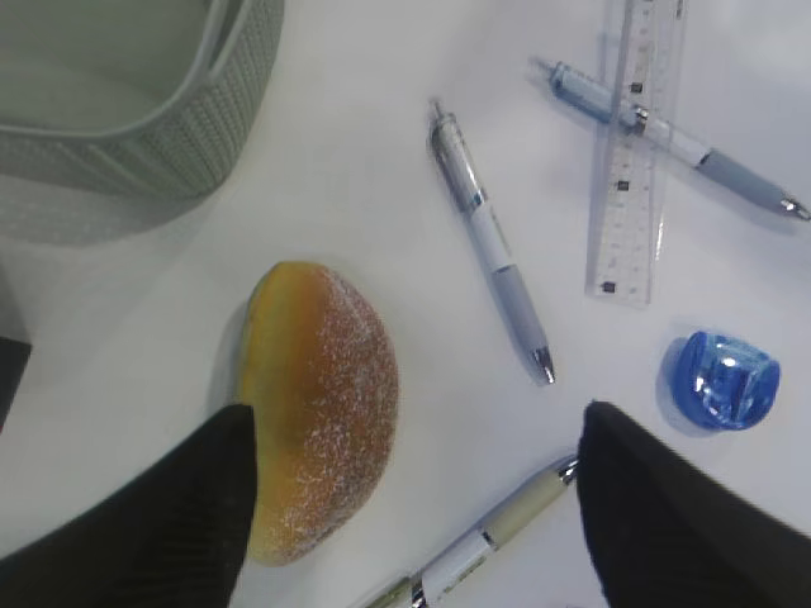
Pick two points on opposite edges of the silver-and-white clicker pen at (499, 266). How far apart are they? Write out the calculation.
Real size ≈ 14.6 cm
Edges: (433, 109), (548, 383)
Size in pixels = √((548 − 433)² + (383 − 109)²) = 297 px
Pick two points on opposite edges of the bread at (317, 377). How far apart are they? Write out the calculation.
Real size ≈ 10.4 cm
Edges: (317, 265), (317, 544)
Size in pixels = 544 − 265 = 279 px
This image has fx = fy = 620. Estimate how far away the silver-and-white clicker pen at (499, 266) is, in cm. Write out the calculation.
Depth = focal length × real size / size in pixels = 620 × 14.6 / 297 = 30.5 cm
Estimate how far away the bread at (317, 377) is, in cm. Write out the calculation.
Depth = focal length × real size / size in pixels = 620 × 10.4 / 279 = 23.1 cm
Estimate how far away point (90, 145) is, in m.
0.22
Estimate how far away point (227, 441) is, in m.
0.10
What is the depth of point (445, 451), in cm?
27.2
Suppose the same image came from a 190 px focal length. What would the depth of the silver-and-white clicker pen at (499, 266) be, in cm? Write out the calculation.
Depth = focal length × real size / size in pixels = 190 × 14.6 / 297 = 9.3 cm
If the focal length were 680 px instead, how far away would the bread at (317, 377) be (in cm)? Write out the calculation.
Depth = focal length × real size / size in pixels = 680 × 10.4 / 279 = 25.3 cm
